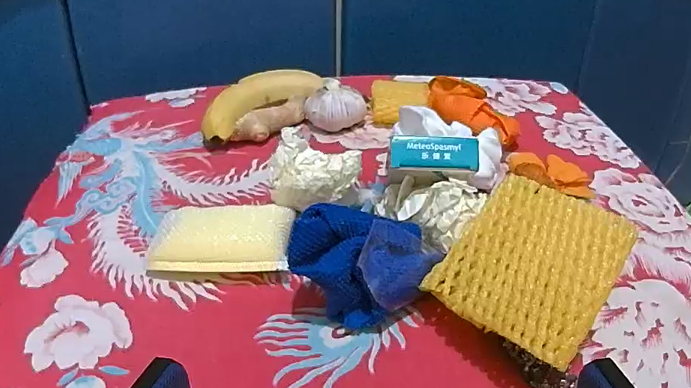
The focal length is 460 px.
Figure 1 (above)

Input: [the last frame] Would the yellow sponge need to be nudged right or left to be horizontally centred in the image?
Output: left
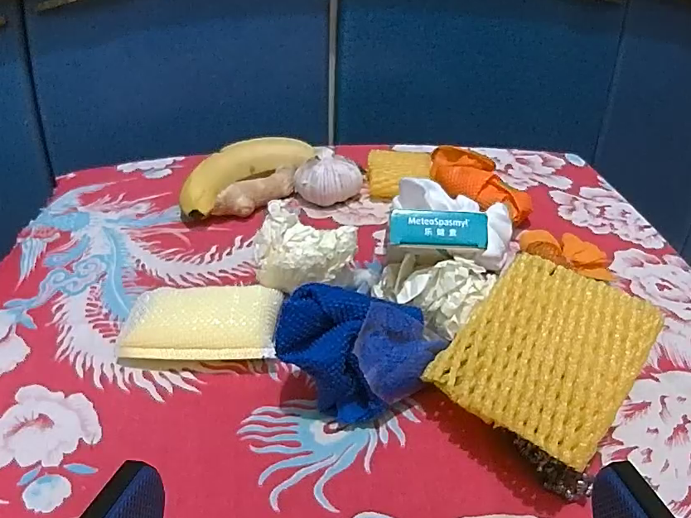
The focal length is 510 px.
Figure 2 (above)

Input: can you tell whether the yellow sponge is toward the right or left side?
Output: right
